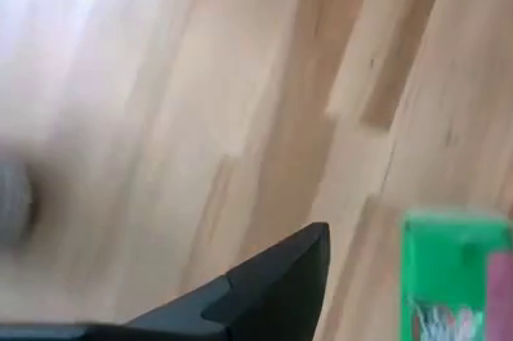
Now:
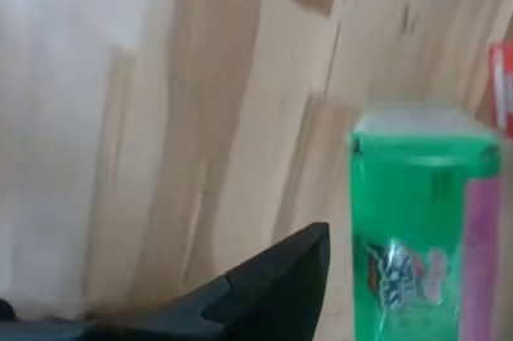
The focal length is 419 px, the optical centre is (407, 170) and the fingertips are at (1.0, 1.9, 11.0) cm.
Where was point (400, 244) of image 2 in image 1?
[437, 301]
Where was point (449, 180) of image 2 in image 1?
[474, 251]
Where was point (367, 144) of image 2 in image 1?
[415, 223]
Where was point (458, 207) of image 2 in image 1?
[482, 273]
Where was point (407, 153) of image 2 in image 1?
[443, 230]
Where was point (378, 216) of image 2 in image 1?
[420, 278]
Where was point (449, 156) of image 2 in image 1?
[474, 233]
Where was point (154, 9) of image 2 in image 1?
[256, 129]
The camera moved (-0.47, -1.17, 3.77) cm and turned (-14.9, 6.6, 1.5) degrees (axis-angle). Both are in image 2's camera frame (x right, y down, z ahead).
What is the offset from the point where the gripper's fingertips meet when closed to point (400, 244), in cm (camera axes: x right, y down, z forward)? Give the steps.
In image 1: (437, 301)
Lens distortion: small
Without the rotation = (437, 301) rotated by (14.9, -6.6, -1.5) degrees = (390, 188)
Shift in y = 188 - 244 = -56 px
Pixels from centre = 188 - 170 = 18 px
Depth = (focal length × move down - pixels from centre × move ahead) / shift = (419 × (-1.17) - 18 × 3.77) / (-56) = (-490.23 - 67.86) / (-56) = -558.09 / (-56) = 10.0 cm
Right of the camera = (x - centre x) × depth / focal length = (400 - 407) × 10.0 / 419 = -0.2 cm
Down from the camera = (y - centre y) × depth / focal length = (244 - 170) × 10.0 / 419 = 1.8 cm
From the fingertips = (right, down, depth) - fingertips = (-0.2, 1.8, 10.0) - (1.0, 1.9, 11.0) = (-1.2, -0.1, -1.0) cm
Between the fingers? yes
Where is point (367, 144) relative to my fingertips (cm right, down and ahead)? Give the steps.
In image 1: (415, 223)
Lens distortion: small
Without the rotation = (415, 223) rotated by (14.9, -6.6, -1.5) degrees = (366, 114)
Shift in y = 114 - 144 = -30 px
Pixels from centre = 114 - 170 = -56 px
Depth = (focal length × move down - pixels from centre × move ahead) / shift = (419 × (-1.17) - (-56) × 3.77) / (-30) = (-490.23 - (-211.12)) / (-30) = -279.11 / (-30) = 9.3 cm
Right of the camera = (x - centre x) × depth / focal length = (367 - 407) × 9.3 / 419 = -0.9 cm
Down from the camera = (y - centre y) × depth / focal length = (144 - 170) × 9.3 / 419 = -0.6 cm
From the fingertips = (right, down, depth) - fingertips = (-0.9, -0.6, 9.3) - (1.0, 1.9, 11.0) = (-1.9, -2.5, -1.7) cm
Between the fingers? no
